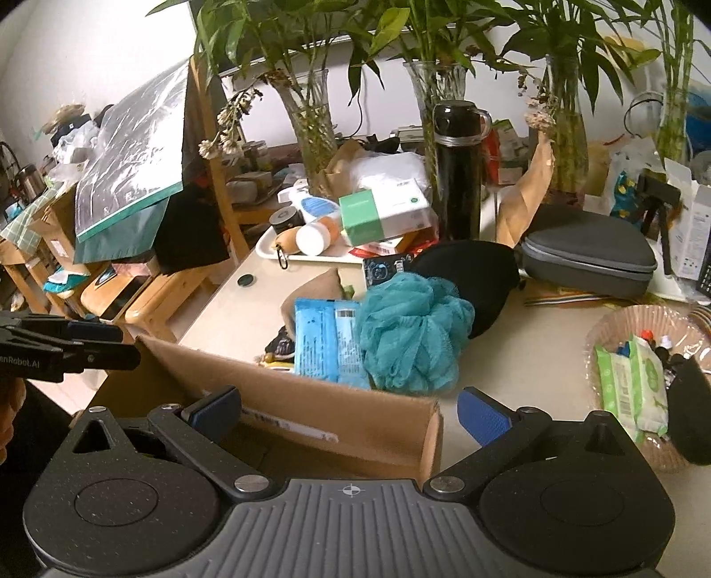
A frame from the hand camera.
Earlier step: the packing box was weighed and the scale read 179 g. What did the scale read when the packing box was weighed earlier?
179 g

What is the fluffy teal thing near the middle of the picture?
It looks like a mesh bath pouf.

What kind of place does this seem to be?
It looks like a cluttered indoor room with a light-coloured table covered in household items.

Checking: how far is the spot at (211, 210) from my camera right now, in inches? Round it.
31 inches

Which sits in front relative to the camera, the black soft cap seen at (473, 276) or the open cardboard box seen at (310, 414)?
the open cardboard box

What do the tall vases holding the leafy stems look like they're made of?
Clear glass

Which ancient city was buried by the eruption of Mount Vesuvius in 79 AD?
Pompeii was buried by that eruption.

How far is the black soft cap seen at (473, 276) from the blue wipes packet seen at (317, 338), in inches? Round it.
7 inches

